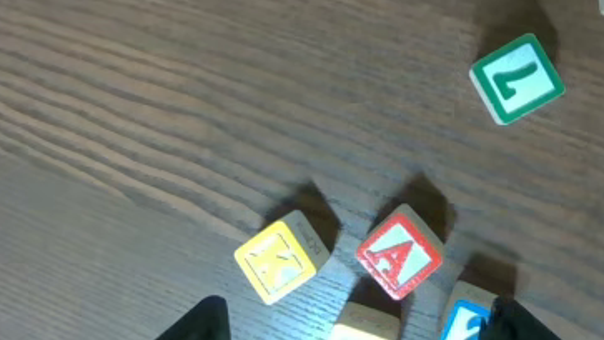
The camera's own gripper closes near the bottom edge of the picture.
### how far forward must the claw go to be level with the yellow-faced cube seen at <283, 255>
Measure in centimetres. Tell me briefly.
12.9 cm more.

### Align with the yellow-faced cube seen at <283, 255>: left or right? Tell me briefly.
Going by the photo, left.

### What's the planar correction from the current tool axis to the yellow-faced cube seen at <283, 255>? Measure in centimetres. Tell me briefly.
Shift 3.1 cm left and 8.6 cm down.

